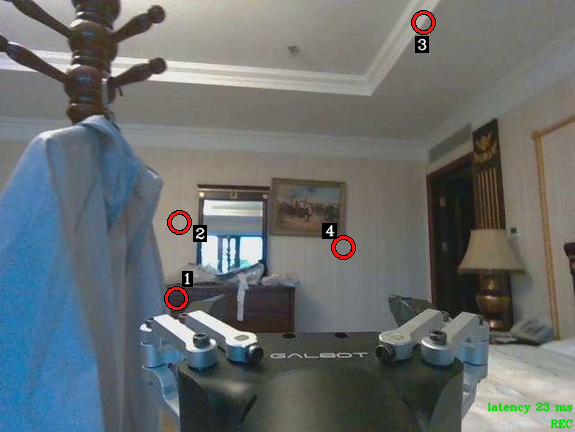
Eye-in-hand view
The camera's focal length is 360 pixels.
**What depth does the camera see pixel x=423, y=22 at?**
2.15 m.

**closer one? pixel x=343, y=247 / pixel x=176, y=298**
Pixel x=176, y=298.

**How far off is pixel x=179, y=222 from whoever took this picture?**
3.65 m.

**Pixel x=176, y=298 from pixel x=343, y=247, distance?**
1.79 m.

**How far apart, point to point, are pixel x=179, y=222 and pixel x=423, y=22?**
2.76 m.

